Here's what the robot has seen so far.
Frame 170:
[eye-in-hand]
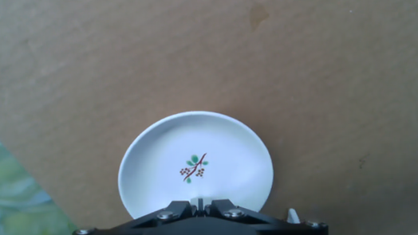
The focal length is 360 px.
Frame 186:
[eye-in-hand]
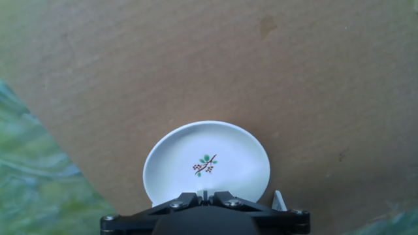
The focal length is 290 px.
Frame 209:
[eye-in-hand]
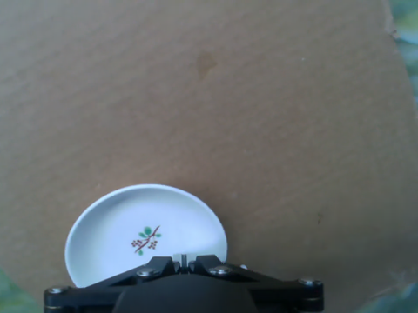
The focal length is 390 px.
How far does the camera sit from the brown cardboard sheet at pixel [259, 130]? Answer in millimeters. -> 245 mm.
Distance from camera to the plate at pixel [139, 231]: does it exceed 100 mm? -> Yes.
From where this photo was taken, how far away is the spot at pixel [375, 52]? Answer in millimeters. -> 235 mm.
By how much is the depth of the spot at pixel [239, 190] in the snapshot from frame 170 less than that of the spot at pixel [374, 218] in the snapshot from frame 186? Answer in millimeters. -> 73 mm.
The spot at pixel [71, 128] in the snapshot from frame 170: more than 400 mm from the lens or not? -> No.
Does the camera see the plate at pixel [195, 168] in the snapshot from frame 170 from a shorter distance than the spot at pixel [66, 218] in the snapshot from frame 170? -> Yes.
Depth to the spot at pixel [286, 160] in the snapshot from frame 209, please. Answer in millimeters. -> 257 mm.
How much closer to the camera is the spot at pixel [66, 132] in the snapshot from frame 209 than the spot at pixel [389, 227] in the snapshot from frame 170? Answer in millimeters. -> 76 mm.
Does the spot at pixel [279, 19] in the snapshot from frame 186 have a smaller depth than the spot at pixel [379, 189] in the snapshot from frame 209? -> Yes.
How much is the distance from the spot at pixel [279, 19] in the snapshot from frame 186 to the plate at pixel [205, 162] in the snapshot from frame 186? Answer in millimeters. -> 118 mm.
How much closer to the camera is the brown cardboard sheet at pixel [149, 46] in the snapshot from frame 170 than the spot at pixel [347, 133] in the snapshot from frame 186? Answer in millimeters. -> 37 mm.
